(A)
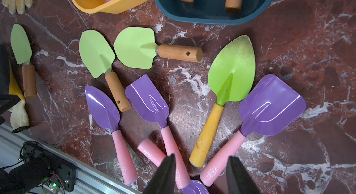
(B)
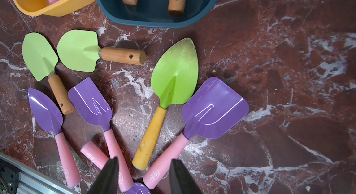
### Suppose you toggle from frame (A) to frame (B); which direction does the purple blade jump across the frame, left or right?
left

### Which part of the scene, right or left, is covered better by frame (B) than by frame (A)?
right

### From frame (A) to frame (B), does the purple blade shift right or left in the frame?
left

